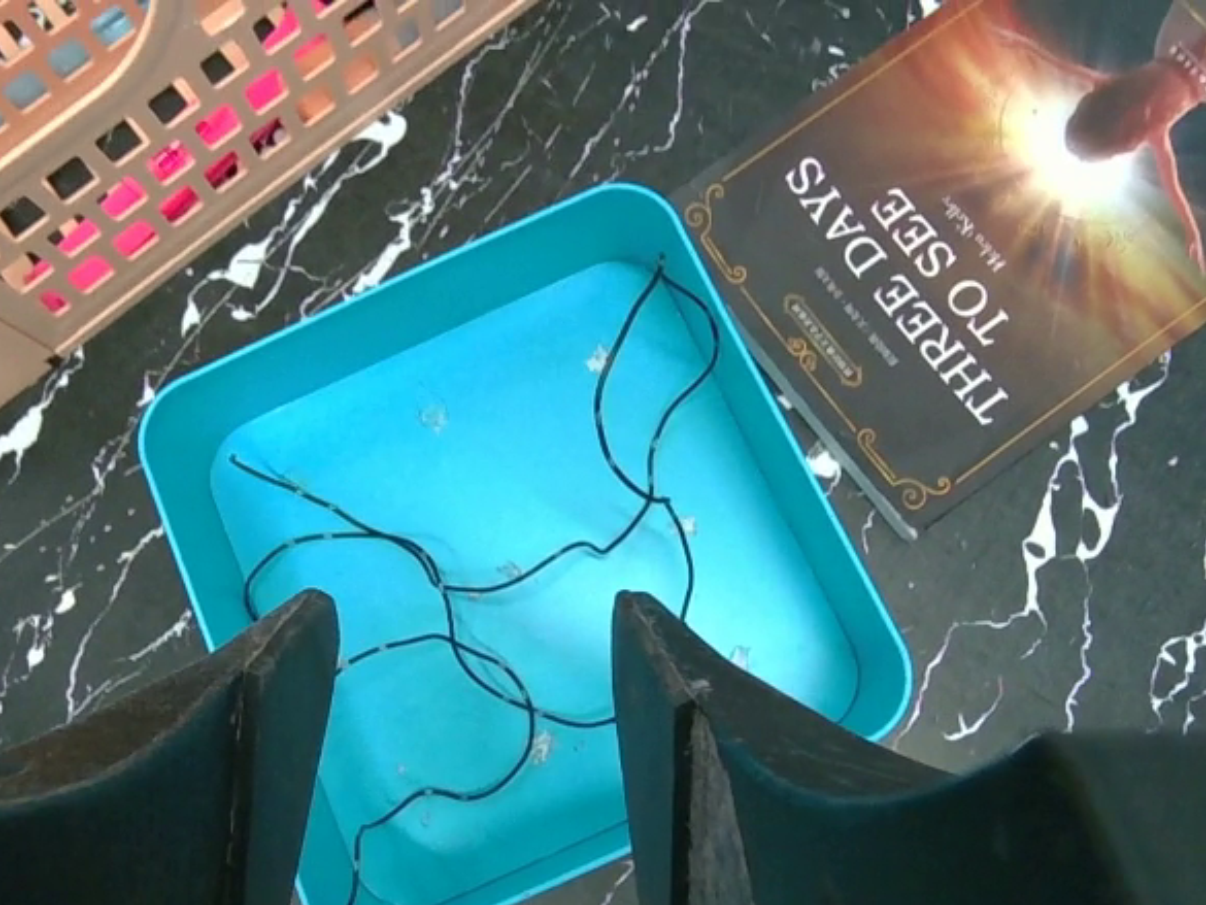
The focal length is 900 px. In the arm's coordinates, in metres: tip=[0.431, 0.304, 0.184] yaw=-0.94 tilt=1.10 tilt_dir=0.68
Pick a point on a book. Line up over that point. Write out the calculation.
Book: pixel (1021, 227)
Going straight down, the gripper lands at: (539, 658)
Offset right in the image ≈ 0.174 m
Offset up in the image ≈ 0.145 m
Image right, in the arm's axes = (cos(yaw), sin(yaw)) = (cos(-0.94), sin(-0.94)) = (0.590, -0.808)
Image up, in the arm's axes = (-sin(yaw), cos(yaw)) = (0.808, 0.590)
Move = offset right × image right + offset up × image up = 0.174 × (0.590, -0.808) + 0.145 × (0.808, 0.590) = (0.220, -0.055) m
Target = tip + move = (0.431, 0.304) + (0.220, -0.055) = (0.651, 0.249) m
Length of the move = √(0.220² + (-0.055)²) = 0.227 m
Lined up before the move (within 0.02 m)? 0.227 ≥ 0.02, so no
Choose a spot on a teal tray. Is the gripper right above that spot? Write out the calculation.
Teal tray: pixel (186, 444)
Going straight down, the gripper lands at: (539, 658)
Offset right in the image ≈ -0.116 m
Offset up in the image ≈ 0.072 m
Image right, in the arm's axes = (cos(yaw), sin(yaw)) = (cos(-0.94), sin(-0.94)) = (0.590, -0.808)
Image up, in the arm's axes = (-sin(yaw), cos(yaw)) = (0.808, 0.590)
Move = offset right × image right + offset up × image up = -0.116 × (0.590, -0.808) + 0.072 × (0.808, 0.590) = (-0.010, 0.136) m
Target = tip + move = (0.431, 0.304) + (-0.010, 0.136) = (0.421, 0.440) m
Length of the move = √((-0.010)² + 0.136²) = 0.136 m
Lined up (within 0.02 m)? 0.136 ≥ 0.02, so no
